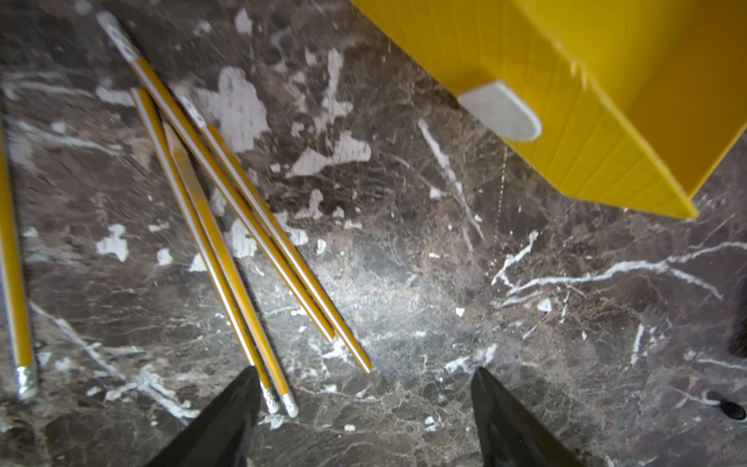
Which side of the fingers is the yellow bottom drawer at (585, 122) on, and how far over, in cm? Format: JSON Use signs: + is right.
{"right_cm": 9.1}
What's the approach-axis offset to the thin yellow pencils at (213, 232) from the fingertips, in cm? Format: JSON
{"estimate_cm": 6.5}
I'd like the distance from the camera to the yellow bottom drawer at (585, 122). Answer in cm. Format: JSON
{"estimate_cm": 10.8}
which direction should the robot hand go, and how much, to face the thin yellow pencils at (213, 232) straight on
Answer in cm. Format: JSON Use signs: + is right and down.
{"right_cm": -8.3, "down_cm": -2.4}
